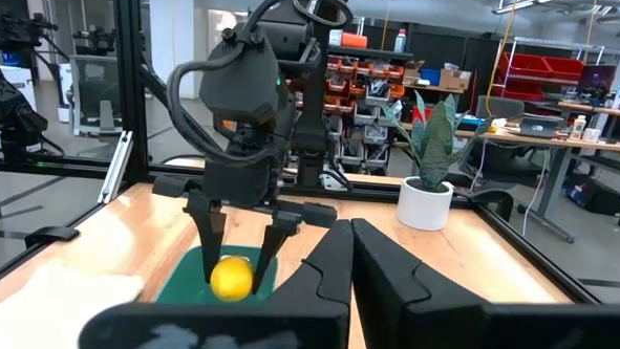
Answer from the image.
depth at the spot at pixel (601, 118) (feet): 10.2
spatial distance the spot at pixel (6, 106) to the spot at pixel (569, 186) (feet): 13.8
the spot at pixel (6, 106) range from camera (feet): 2.1
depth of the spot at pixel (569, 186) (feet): 11.1
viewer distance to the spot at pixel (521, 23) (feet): 14.2
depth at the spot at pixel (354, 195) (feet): 2.4
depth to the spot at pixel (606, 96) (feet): 10.4
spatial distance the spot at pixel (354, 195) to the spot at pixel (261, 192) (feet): 1.5
